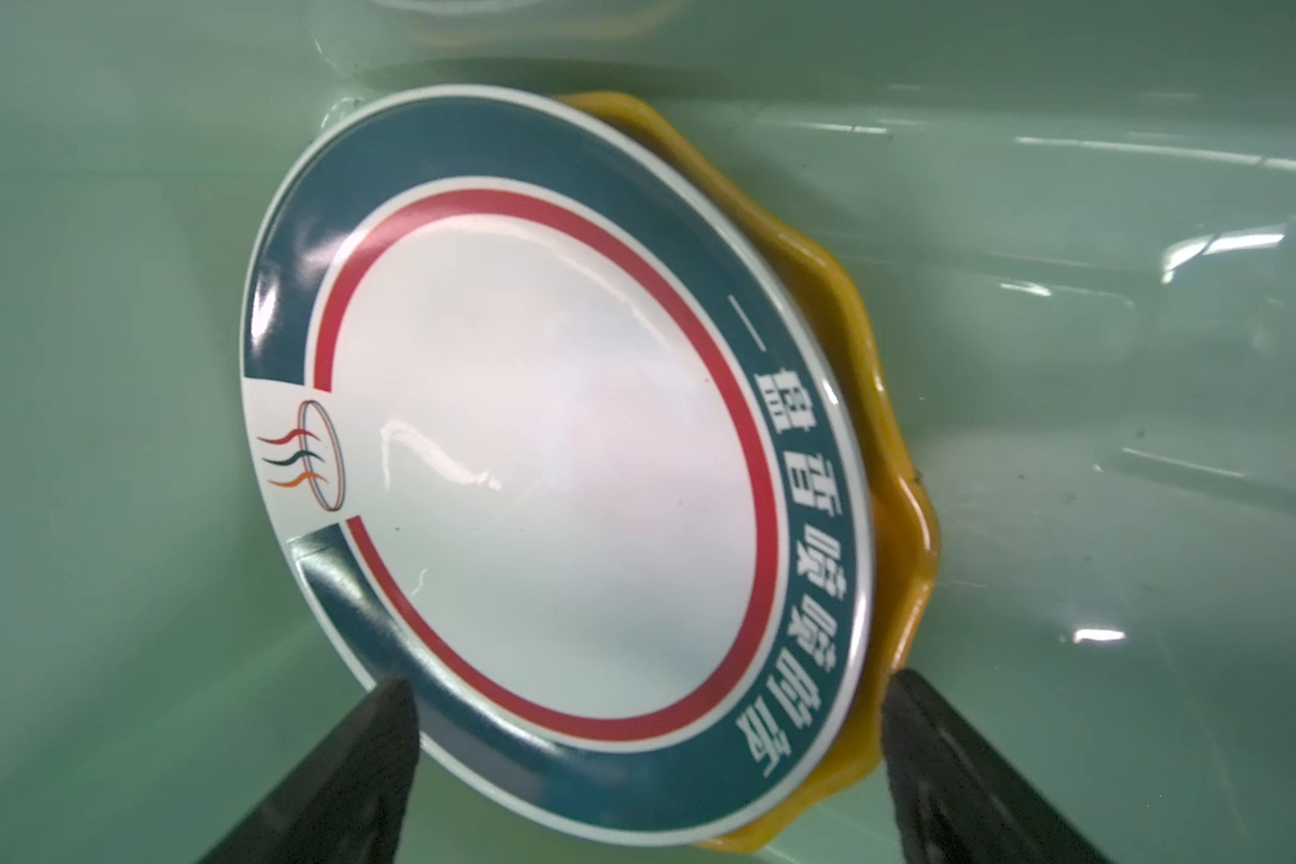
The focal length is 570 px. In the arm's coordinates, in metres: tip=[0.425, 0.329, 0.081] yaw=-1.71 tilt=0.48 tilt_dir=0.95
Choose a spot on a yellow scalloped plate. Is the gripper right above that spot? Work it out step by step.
Yellow scalloped plate: at (889, 516)
Where the gripper would land: (697, 595)
Gap right in the picture ≈ 0.035 m
Gap up in the picture ≈ 0.024 m
Picture right, in the arm's axes = (cos(yaw), sin(yaw)) = (cos(-1.71), sin(-1.71)) = (-0.139, -0.990)
Picture up, in the arm's axes = (-sin(yaw), cos(yaw)) = (0.990, -0.139)
Move = gap right * picture right + gap up * picture up = 0.035 * (-0.139, -0.990) + 0.024 * (0.990, -0.139) = (0.019, -0.038) m
New position = tip + move = (0.425, 0.329) + (0.019, -0.038) = (0.444, 0.291) m
Length of the move = sqrt(0.019^2 + (-0.038)^2) = 0.042 m
Lined up (within 0.02 m)? 0.042 >= 0.02, so no
